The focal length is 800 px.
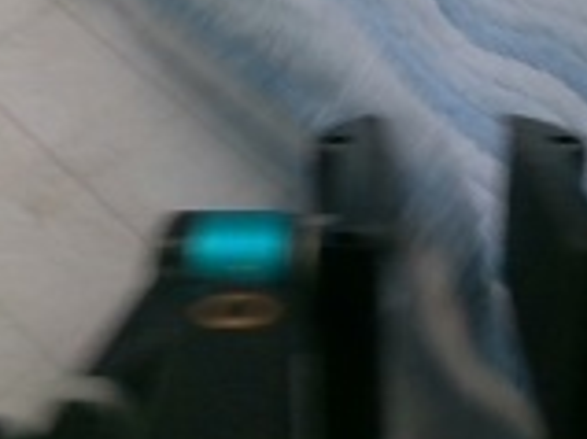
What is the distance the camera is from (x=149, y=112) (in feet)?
0.42

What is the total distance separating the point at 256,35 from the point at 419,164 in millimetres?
30

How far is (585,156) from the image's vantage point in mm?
86

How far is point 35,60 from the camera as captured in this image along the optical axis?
0.13m

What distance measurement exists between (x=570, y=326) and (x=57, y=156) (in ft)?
0.27

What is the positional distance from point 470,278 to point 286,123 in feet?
0.11

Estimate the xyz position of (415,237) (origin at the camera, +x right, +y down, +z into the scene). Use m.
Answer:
(0.015, 0.002, 0.096)

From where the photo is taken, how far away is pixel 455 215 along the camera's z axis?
9.8 centimetres

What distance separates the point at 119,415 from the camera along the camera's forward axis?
64 millimetres

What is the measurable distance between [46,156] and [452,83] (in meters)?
0.06

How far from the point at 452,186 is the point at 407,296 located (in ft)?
0.05

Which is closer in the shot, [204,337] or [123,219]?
[204,337]

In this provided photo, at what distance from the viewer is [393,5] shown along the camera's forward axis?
0.12m

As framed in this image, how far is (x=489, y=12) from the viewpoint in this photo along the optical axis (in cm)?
12.6

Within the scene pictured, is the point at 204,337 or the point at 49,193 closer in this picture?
the point at 204,337

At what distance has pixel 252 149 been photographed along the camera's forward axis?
0.11 meters

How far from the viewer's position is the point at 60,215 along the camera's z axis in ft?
0.39

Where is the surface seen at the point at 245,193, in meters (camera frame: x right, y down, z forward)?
(-0.006, -0.004, 0.107)

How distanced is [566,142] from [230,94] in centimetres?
5.1

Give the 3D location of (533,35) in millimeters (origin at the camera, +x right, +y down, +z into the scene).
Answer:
(39, -30, 124)

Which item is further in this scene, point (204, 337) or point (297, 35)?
point (297, 35)
